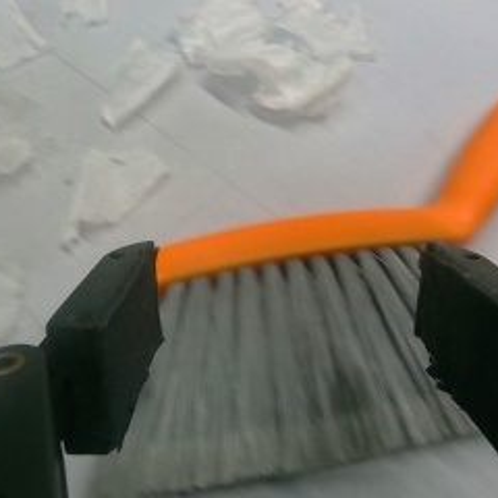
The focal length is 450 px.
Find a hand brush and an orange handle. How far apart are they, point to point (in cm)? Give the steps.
Hand brush: pixel (289, 389), depth ≈ 13.2 cm
Orange handle: pixel (324, 233), depth ≈ 15.3 cm
Offset across the image ≈ 4.8 cm
Depth offset = 15.3 − 13.2 = 2.1 cm
Total distance = √(offset across the image² + depth offset²) = √(4.8² + 2.1²) = 5.2 cm
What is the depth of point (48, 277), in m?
0.16
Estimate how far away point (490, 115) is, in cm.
20.0
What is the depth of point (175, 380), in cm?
12.1
